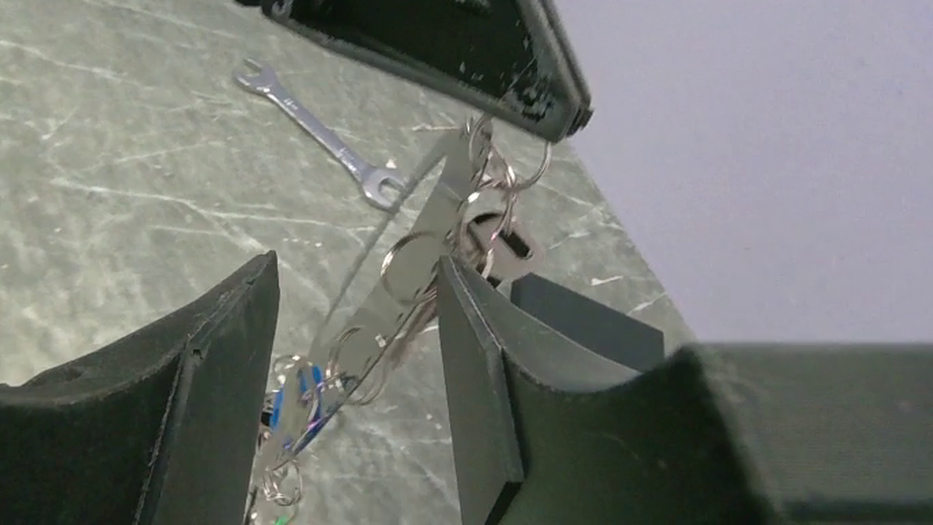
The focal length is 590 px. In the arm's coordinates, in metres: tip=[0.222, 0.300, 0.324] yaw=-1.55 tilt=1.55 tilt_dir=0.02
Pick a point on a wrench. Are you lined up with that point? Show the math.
Wrench: at (373, 177)
Going straight down, the gripper lands at: (207, 513)
Offset right in the picture ~ 0.105 m
Offset up in the picture ~ 0.311 m
Picture right, in the arm's axes = (cos(yaw), sin(yaw)) = (cos(-1.55), sin(-1.55)) = (0.021, -1.000)
Picture up, in the arm's axes = (-sin(yaw), cos(yaw)) = (1.000, 0.021)
Move = offset right * picture right + offset up * picture up = 0.105 * (0.021, -1.000) + 0.311 * (1.000, 0.021) = (0.313, -0.098) m
Goal = tip + move = (0.222, 0.300) + (0.313, -0.098) = (0.535, 0.202) m
Length of the move = sqrt(0.313**2 + (-0.098)**2) = 0.328 m
Lined up (within 0.02 m)? 0.328 >= 0.02, so no
